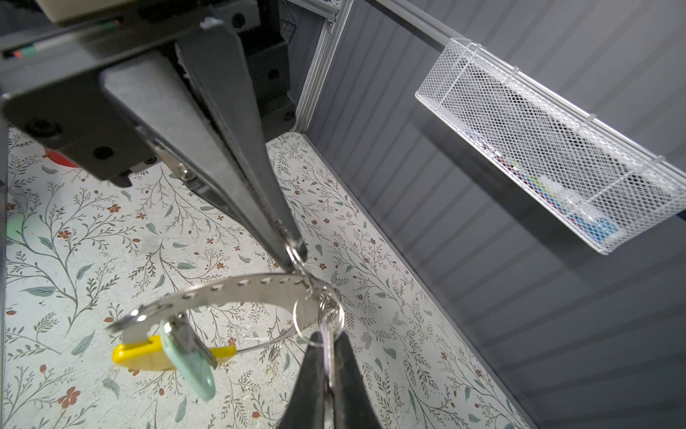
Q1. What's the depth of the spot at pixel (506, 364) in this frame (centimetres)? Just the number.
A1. 56.8

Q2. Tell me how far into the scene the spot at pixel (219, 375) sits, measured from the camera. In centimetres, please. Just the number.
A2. 35.9

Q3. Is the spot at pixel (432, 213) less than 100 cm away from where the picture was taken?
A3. yep

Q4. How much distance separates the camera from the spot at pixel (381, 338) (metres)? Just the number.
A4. 0.507

